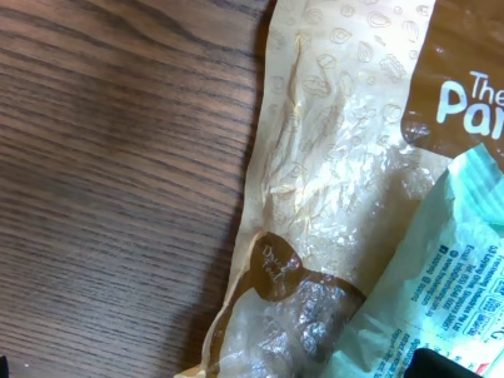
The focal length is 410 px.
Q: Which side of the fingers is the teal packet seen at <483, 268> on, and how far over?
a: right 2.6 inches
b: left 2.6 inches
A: a
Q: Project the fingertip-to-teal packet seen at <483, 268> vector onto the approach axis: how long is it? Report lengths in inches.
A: 0.3 inches.
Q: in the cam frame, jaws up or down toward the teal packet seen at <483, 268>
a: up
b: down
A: a
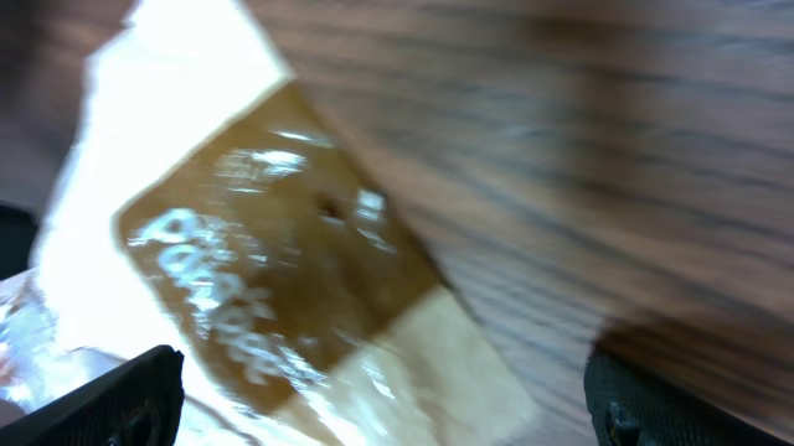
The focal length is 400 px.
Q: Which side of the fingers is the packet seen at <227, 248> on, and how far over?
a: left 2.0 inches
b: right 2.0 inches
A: a
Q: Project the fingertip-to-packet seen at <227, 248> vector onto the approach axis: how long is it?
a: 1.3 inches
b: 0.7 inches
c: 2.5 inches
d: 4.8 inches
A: a
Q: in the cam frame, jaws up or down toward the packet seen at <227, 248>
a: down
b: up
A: b
